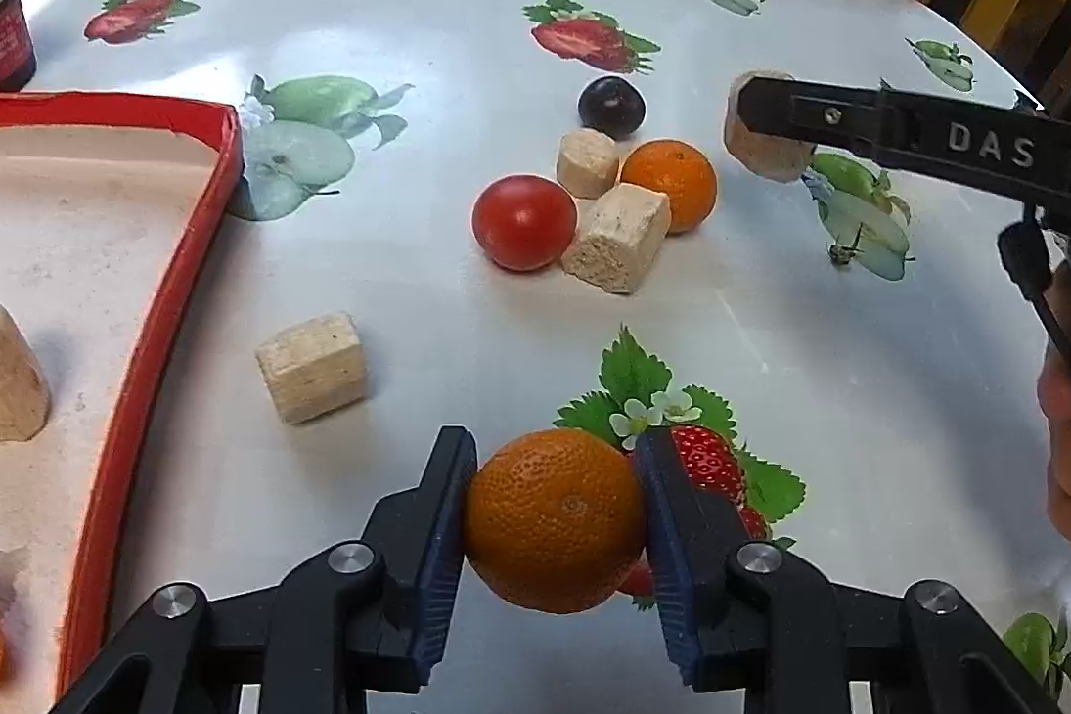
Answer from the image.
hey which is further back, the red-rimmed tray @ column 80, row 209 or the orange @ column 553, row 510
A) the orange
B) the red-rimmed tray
B
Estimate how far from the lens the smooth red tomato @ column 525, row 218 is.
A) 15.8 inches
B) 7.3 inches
B
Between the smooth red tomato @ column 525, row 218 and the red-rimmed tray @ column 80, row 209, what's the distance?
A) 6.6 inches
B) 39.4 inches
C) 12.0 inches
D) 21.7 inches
A
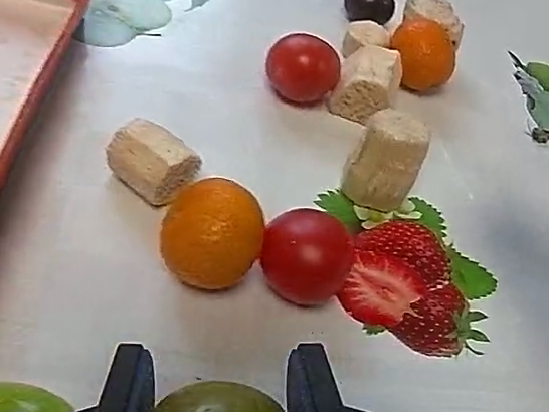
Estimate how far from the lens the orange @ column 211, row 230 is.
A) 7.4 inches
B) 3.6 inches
A
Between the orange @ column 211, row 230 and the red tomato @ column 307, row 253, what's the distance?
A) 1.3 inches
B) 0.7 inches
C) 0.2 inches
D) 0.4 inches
A
